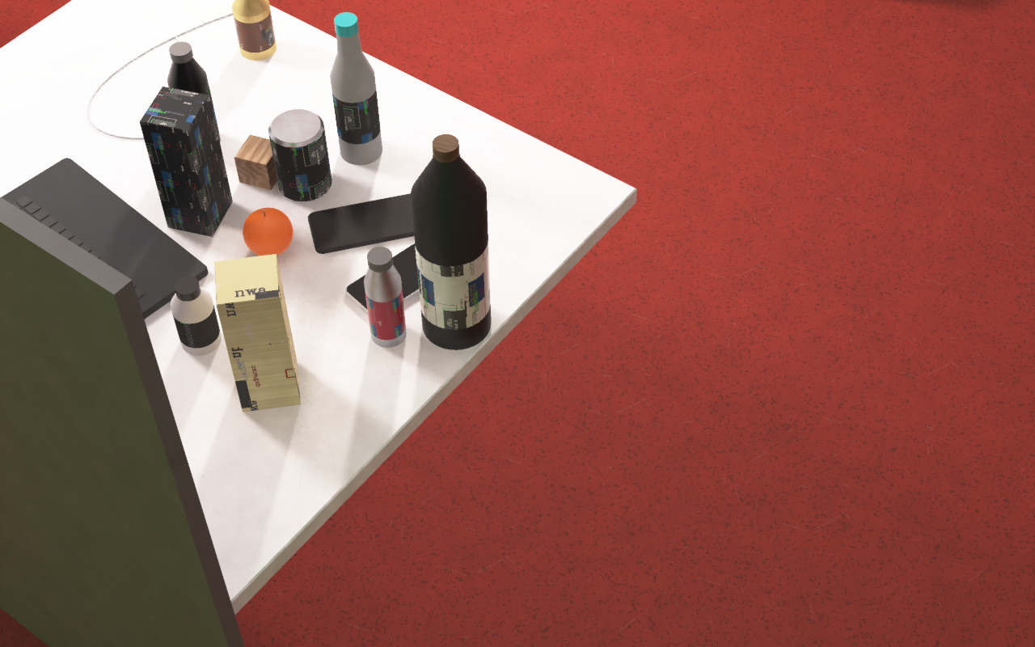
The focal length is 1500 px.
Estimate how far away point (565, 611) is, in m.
2.322
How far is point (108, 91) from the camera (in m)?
2.204
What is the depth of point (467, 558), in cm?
238.5
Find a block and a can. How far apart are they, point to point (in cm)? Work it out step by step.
Block: pixel (256, 163), depth ≈ 203.5 cm
Can: pixel (300, 154), depth ≈ 198.1 cm
Difference in the image plane ≈ 6.7 cm
Depth difference = 203.5 − 198.1 = 5.4 cm
Distance = √(difference in the image plane² + depth difference²) = √(6.7² + 5.4²) = 8.6 cm
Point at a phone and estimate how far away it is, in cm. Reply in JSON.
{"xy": [361, 224], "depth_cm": 201.3}
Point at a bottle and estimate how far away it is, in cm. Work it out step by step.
Position in the image: (452, 248)
Opposite edges: (415, 244), (487, 240)
Size in pixels = √((487 − 415)² + (244 − 240)²) = 72 px
Actual size ≈ 8.5 cm
Depth = focal length × actual size ÷ size in pixels = 1500 × 8.5 ÷ 72 = 177.1 cm
